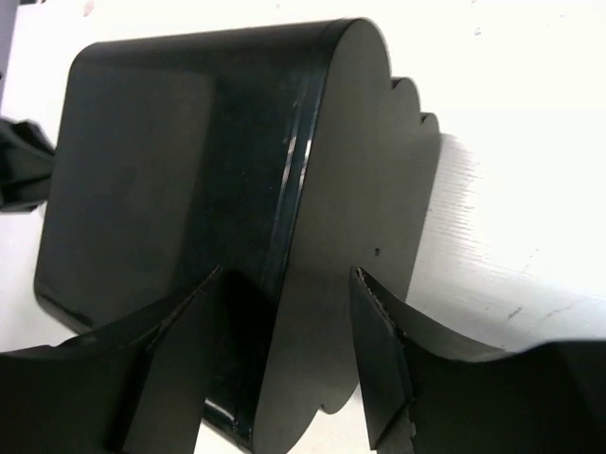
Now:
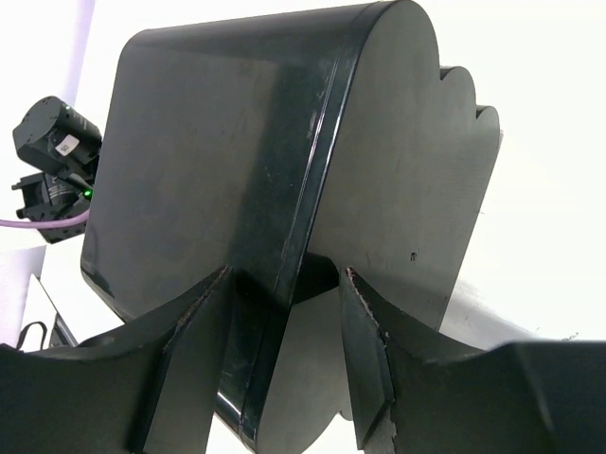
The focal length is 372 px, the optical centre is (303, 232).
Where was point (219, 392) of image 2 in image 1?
[207, 399]
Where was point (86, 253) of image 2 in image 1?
[42, 274]
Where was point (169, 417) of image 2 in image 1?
on the gripper
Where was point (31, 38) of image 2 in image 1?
out of view
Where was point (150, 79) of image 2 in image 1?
[107, 93]
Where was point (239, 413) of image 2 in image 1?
[230, 416]
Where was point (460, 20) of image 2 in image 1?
[397, 38]
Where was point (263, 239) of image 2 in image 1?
[245, 242]
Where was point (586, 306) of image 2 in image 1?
[525, 287]
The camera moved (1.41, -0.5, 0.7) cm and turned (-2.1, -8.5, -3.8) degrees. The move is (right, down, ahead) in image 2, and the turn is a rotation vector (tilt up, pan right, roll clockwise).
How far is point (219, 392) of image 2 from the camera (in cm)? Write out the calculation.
In image 1: (207, 399)
Lens distortion: small
With the camera's turn undone = (207, 399) rotated by (2.1, 8.5, 3.8) degrees = (255, 374)
Parallax in x = 255 - 219 = 36 px
Pixels from centre = 255 - 303 = -48 px
Depth = (focal length · move right - pixels from centre · move ahead) / parallax = (372 · 1.41 - (-48) · 0.7) / 36 = (524.52 - (-33.6)) / 36 = 558.12 / 36 = 15.5 cm
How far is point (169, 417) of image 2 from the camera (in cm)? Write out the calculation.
In image 1: it moves with the camera, so can't triangulate
Depth ≈ 7.4 cm
